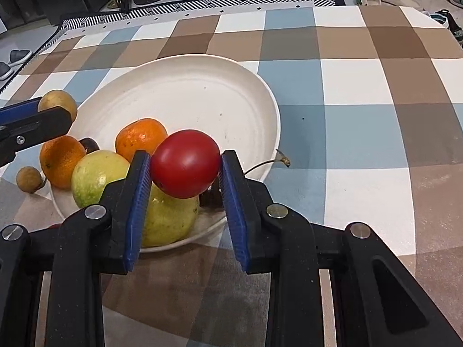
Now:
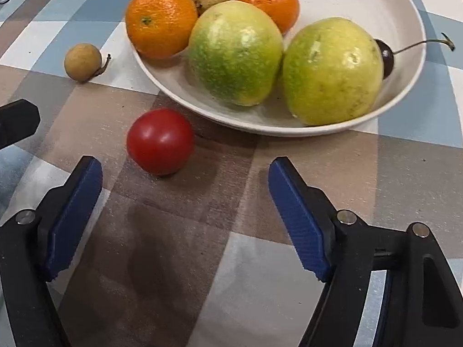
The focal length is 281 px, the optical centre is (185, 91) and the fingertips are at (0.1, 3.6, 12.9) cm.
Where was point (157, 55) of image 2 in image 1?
[59, 185]
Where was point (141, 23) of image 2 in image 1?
[45, 166]
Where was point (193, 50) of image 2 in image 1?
[72, 187]
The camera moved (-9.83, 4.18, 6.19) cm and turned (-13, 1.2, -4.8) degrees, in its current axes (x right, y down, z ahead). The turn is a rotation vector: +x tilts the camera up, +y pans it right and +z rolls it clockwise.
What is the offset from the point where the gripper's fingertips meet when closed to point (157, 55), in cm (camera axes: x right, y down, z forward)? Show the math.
Match in image 1: (59, 185)
Lens distortion: too large to triangulate
Depth: about 16.5 cm
Right of the camera = (x - centre x) * depth / focal length = (157 - 185) * 16.5 / 281 = -1.6 cm
Down from the camera = (y - centre y) * depth / focal length = (55 - 91) * 16.5 / 281 = -2.1 cm
From the fingertips = (right, down, depth) - fingertips = (-1.6, -2.1, 16.5) - (0.1, 3.6, 12.9) = (-1.7, -5.7, 3.6) cm
If I closed now, would that point be between the fingertips? no
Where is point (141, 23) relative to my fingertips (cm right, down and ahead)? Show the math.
Match in image 1: (45, 166)
Lens distortion: too large to triangulate
Depth: about 15.6 cm
Right of the camera = (x - centre x) * depth / focal length = (141 - 185) * 15.6 / 281 = -2.4 cm
Down from the camera = (y - centre y) * depth / focal length = (23 - 91) * 15.6 / 281 = -3.8 cm
From the fingertips = (right, down, depth) - fingertips = (-2.4, -3.8, 15.6) - (0.1, 3.6, 12.9) = (-2.5, -7.4, 2.7) cm
If I closed now, would that point be between the fingertips? no
